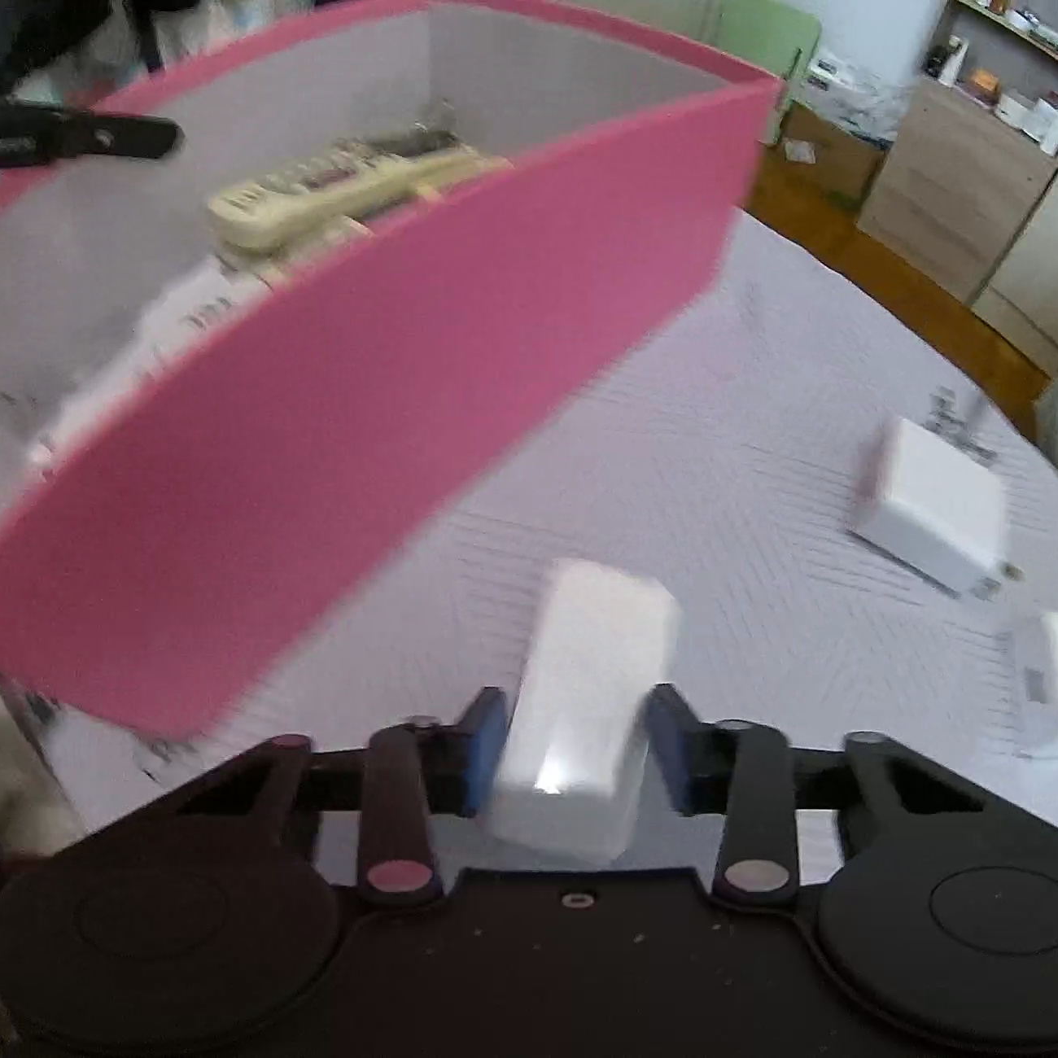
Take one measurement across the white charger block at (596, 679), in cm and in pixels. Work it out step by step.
Real span ≈ 7.3 cm
Edge pixels: (550, 851), (625, 573)
Span in pixels = √((625 - 550)² + (851 - 573)²) = 288 px
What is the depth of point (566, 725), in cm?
13.5
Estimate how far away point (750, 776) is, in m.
0.080
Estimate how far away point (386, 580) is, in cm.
18.4
